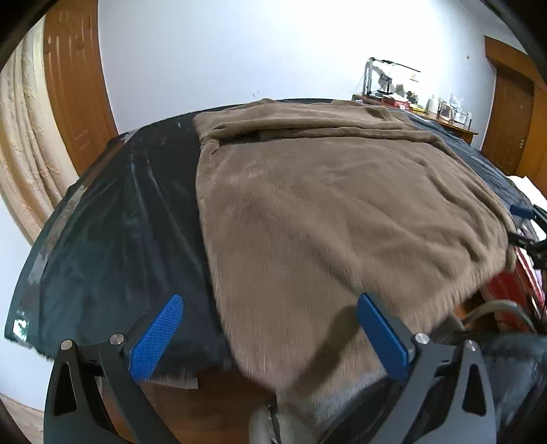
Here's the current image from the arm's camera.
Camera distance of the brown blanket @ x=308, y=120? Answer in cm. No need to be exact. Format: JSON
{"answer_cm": 31}

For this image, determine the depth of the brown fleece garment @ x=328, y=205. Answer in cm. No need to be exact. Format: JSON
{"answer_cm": 19}

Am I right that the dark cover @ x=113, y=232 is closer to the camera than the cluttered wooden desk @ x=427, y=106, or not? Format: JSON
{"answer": true}

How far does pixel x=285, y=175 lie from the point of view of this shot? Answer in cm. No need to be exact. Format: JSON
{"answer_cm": 24}

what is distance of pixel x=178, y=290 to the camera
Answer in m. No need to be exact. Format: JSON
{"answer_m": 0.15}

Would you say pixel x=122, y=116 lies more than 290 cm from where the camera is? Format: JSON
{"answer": false}

